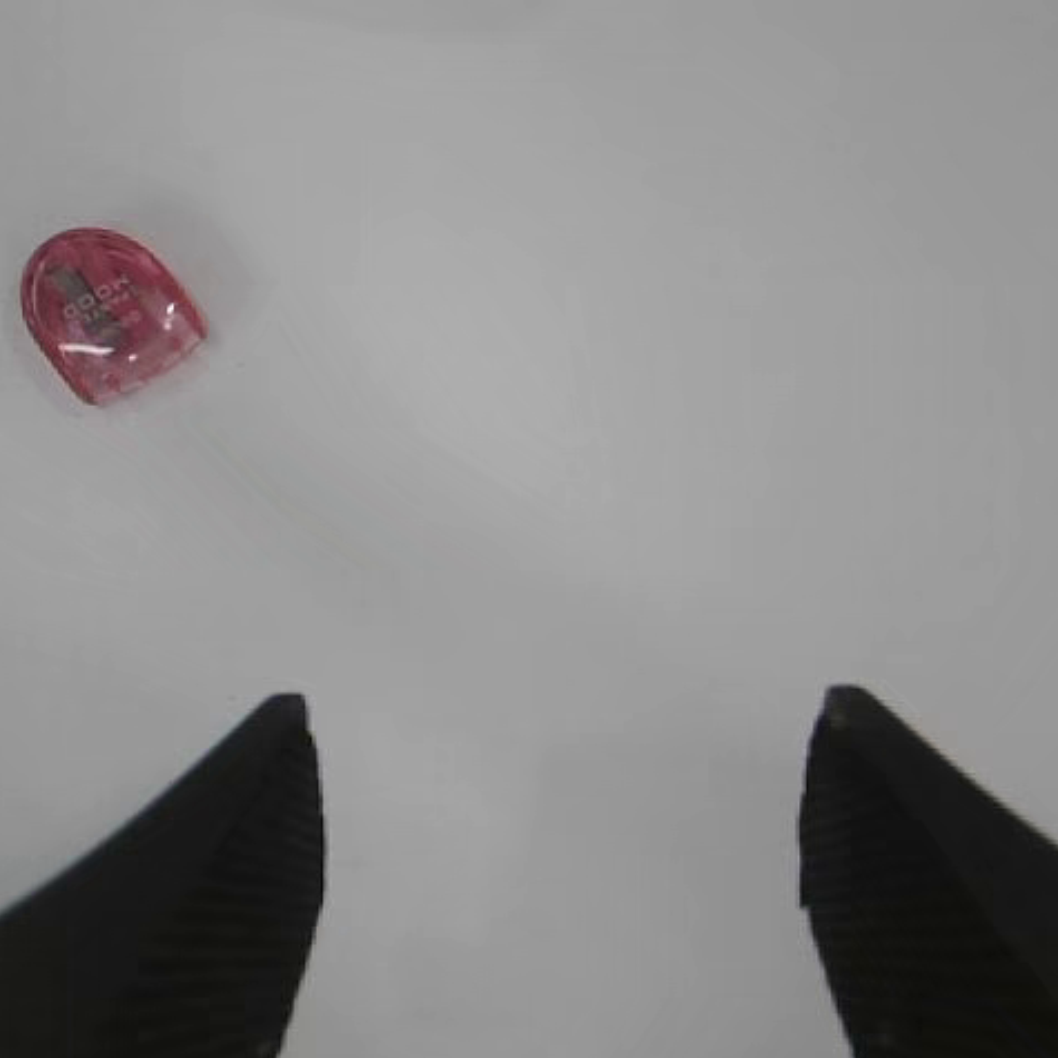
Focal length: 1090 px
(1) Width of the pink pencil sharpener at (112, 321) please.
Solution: 0.036 m
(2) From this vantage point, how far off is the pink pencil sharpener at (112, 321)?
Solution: 0.280 m
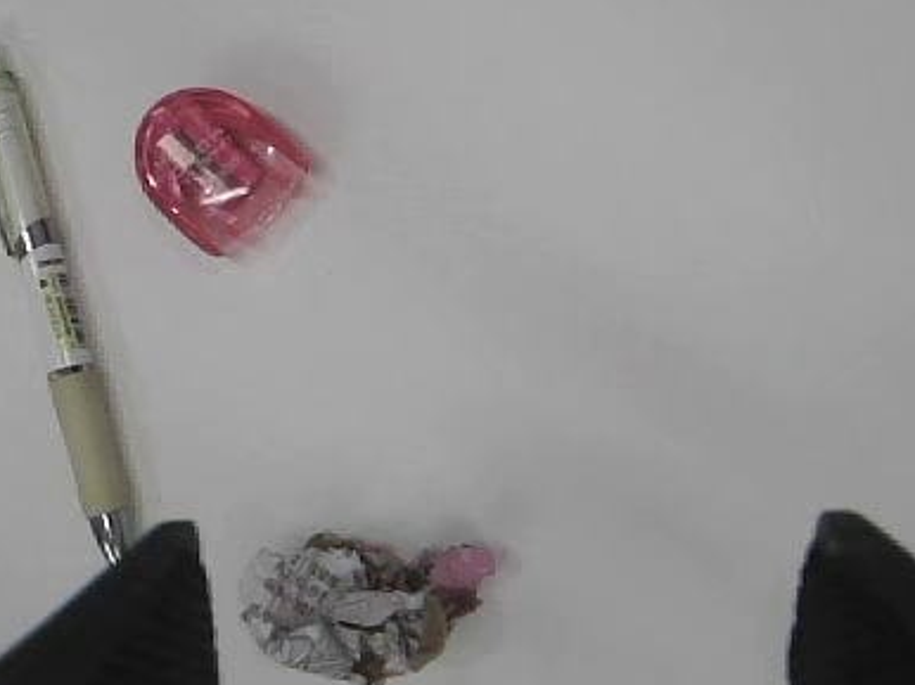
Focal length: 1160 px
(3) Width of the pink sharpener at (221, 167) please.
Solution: 0.042 m
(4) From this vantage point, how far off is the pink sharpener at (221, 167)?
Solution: 0.305 m
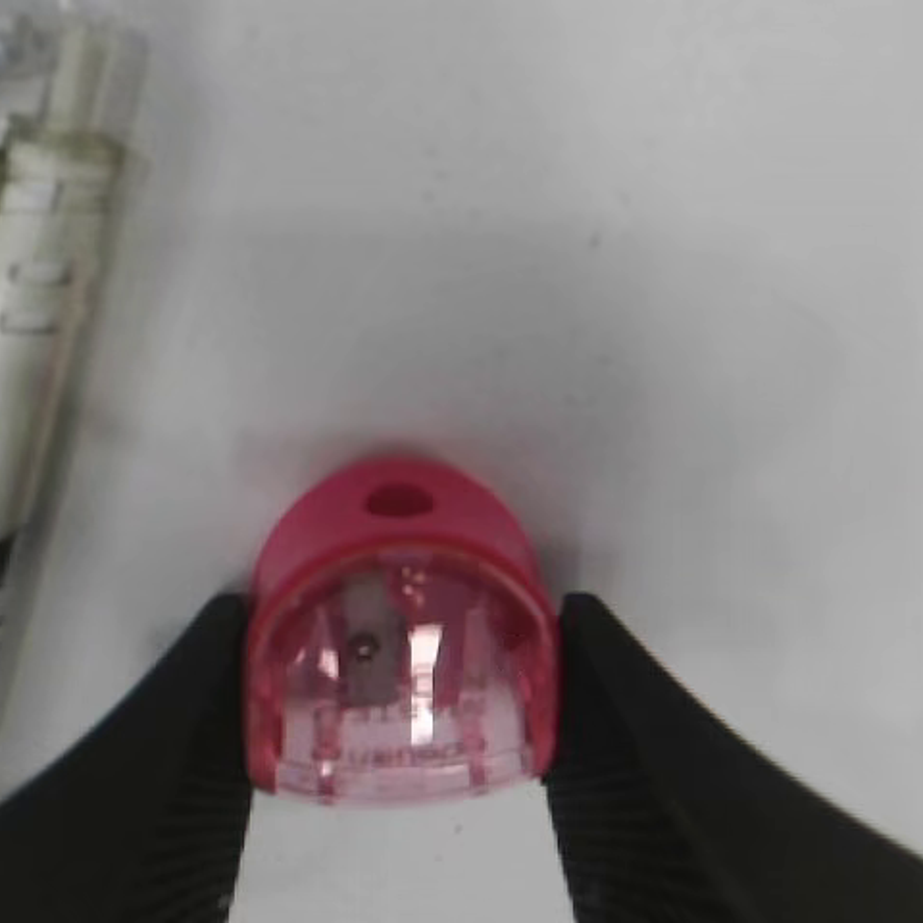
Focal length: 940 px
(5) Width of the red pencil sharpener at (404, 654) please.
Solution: 0.033 m
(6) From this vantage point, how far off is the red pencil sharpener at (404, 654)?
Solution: 0.103 m
